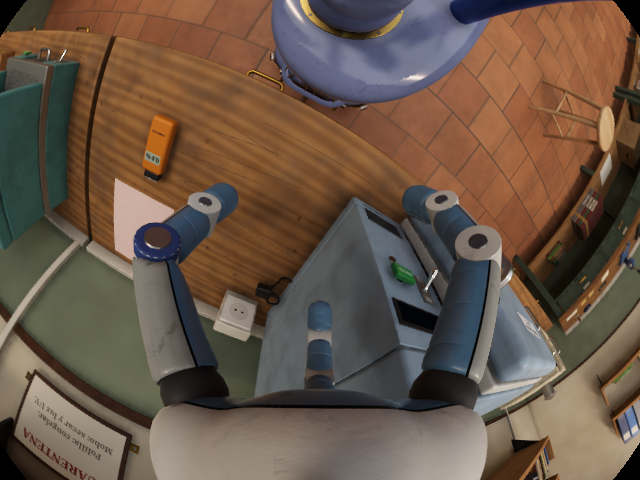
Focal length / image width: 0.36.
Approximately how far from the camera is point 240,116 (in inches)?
13.84

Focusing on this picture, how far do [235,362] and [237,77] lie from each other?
2.280 feet

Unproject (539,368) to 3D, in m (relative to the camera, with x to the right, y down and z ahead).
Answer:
(0.299, 0.175, 0.171)

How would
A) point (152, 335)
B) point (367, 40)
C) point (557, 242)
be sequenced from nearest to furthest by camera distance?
point (152, 335) < point (367, 40) < point (557, 242)

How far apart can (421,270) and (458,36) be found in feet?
1.352

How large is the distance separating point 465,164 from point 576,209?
4.804 ft

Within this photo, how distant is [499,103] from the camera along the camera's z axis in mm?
964

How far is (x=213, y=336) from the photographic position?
58.8 centimetres

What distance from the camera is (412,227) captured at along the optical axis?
413 millimetres

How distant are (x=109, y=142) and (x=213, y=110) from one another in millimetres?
301

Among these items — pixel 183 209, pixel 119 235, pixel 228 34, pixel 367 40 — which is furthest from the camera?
pixel 228 34

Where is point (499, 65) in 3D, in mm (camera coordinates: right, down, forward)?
(1135, -1104, 814)

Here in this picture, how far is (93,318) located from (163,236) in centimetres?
67.5

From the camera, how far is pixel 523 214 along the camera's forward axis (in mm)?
1426

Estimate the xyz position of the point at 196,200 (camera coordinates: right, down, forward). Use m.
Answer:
(-0.055, -0.018, 0.091)

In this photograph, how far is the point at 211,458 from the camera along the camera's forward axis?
0.064ft

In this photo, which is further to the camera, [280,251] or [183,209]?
[280,251]

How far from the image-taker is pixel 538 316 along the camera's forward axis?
0.827 meters

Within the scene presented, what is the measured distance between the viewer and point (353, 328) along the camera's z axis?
245mm

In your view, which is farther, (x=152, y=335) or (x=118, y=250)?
(x=118, y=250)

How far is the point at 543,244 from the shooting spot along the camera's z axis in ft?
5.322

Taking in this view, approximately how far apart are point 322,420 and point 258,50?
1353 millimetres
